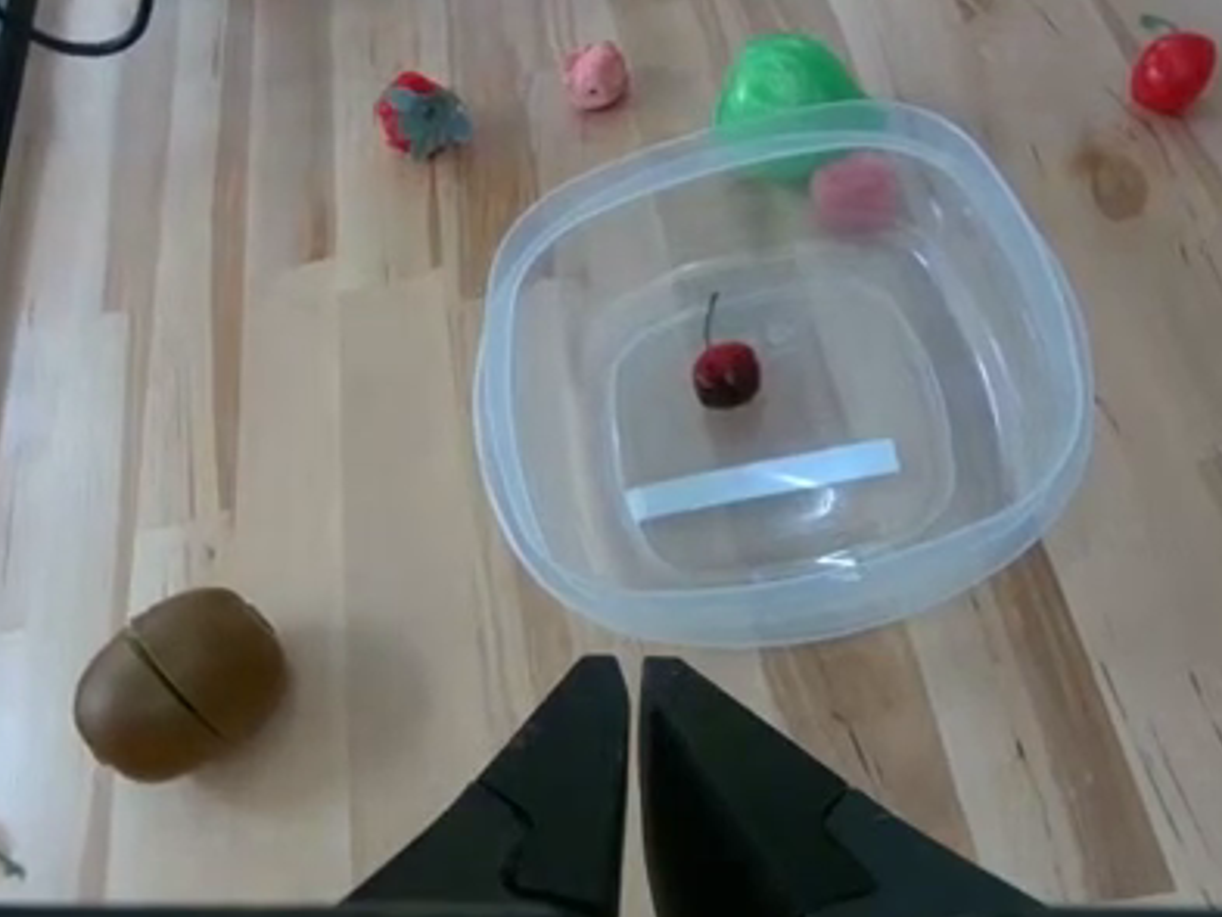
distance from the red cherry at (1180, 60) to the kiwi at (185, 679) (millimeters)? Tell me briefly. That's roughly 387 millimeters.
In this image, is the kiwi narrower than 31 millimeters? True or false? False.
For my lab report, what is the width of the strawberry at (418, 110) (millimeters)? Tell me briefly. Just about 35 millimeters.
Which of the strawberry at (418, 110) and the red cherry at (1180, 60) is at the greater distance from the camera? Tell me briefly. The strawberry is the farther one.
